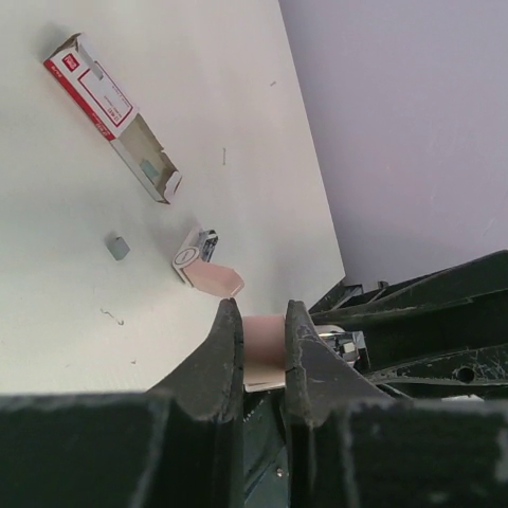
### Whats the length of the box at (73, 64)
Measure in inches.
It's about 5.4 inches long.

